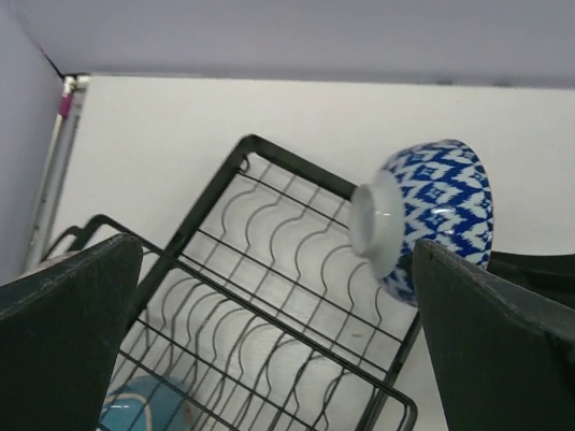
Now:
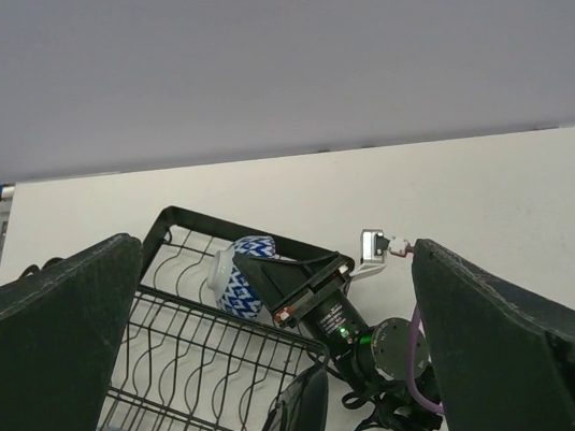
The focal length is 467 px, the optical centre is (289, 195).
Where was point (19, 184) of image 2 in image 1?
[95, 75]
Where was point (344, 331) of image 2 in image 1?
hidden
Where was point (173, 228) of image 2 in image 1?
[252, 156]
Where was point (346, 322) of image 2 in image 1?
hidden
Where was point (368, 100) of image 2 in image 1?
[523, 29]
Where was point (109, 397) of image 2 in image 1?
[162, 334]
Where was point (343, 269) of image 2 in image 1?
hidden
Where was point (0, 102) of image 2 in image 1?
out of view
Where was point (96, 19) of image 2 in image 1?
out of view
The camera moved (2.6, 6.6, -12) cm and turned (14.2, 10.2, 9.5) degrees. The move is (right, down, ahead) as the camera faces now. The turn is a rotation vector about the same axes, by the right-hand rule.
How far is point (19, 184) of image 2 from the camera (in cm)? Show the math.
Match in image 1: (95, 75)
Lens distortion: small
Without the rotation = (95, 75) rotated by (-14.2, -10.2, -9.5) degrees = (-14, 230)
Disparity in y = 230 - 184 = 46 px
Pixels from centre = 230 - 195 = 35 px
Depth = (focal length × move down - pixels from centre × move ahead) / disparity = (467 × 6.6 - 35 × (-12)) / 46 = (3082.2 - (-420)) / 46 = 3502.2 / 46 = 76.1 cm
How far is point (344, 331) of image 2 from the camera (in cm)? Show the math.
Match in image 1: hidden, so can't triangulate
Depth ≈ 48.0 cm
